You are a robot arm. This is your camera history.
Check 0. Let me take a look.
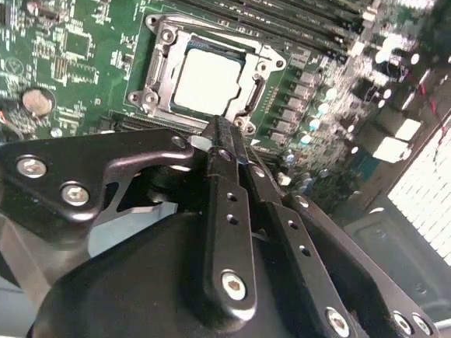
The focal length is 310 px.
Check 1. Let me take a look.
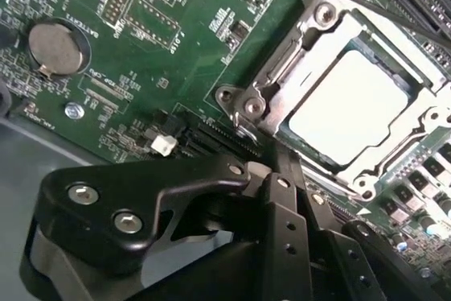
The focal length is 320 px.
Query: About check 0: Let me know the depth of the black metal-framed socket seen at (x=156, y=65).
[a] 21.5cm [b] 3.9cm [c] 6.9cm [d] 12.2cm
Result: a
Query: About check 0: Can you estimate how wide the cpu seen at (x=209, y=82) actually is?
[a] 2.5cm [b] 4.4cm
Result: b
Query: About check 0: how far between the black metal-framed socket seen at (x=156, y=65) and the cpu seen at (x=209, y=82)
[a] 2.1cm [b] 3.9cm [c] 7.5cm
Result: b
